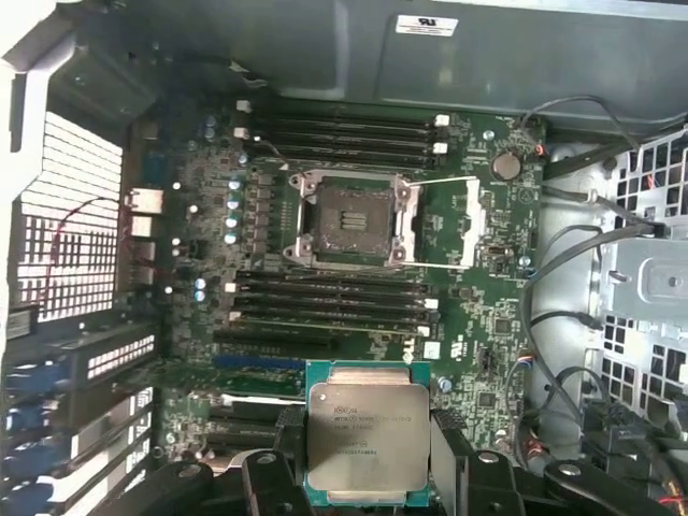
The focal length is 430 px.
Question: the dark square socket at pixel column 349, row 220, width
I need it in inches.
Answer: Around 2.2 inches

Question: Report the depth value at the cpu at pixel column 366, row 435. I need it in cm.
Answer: Around 14.7 centimetres

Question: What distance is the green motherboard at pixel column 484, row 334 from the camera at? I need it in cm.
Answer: Around 33.2 centimetres

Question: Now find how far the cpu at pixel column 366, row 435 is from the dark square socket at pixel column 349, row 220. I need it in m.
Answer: Around 0.203 metres

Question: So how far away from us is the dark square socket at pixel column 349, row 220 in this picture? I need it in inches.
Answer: Around 12.9 inches

